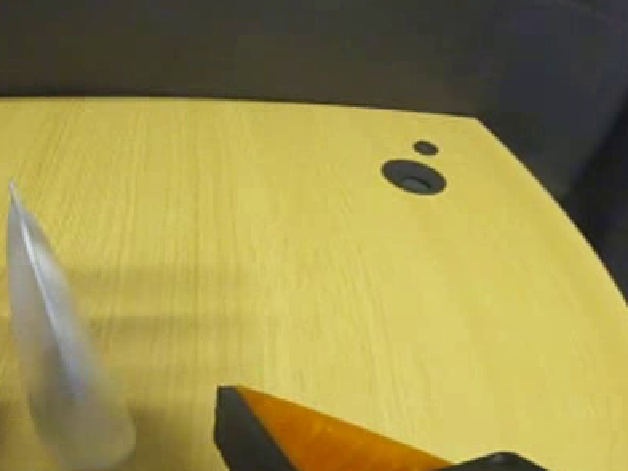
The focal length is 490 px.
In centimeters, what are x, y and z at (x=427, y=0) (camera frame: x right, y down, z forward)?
(13.8, -23.1, 38.2)

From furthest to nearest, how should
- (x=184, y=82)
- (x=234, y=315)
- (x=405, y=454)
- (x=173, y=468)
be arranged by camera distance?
(x=184, y=82) → (x=234, y=315) → (x=173, y=468) → (x=405, y=454)

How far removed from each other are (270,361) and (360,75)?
1.096 ft

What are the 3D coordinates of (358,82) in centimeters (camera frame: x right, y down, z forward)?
(5.7, -16.4, 45.4)

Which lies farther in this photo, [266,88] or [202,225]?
[266,88]

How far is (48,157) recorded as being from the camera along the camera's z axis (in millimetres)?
294

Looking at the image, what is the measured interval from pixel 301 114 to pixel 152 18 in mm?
163

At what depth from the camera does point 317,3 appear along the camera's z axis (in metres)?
0.368

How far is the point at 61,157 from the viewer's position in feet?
0.976

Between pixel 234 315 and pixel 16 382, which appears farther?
pixel 234 315

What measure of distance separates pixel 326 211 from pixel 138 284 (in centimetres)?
14.3

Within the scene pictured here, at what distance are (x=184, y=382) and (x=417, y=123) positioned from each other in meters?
0.396

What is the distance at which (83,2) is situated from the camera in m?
0.309

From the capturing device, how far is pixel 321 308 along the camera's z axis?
0.260 meters

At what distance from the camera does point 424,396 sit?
0.236 m

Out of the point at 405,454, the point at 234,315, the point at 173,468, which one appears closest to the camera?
the point at 405,454

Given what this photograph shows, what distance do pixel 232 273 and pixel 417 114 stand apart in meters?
0.352

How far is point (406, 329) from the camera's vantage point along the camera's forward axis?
267 millimetres

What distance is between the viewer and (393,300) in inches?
11.09

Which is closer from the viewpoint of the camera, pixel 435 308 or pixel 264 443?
pixel 264 443

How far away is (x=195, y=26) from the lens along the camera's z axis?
36.0 centimetres

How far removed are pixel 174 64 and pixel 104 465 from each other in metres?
0.360

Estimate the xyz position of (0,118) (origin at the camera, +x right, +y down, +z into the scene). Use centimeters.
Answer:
(-24.4, -11.2, 32.0)
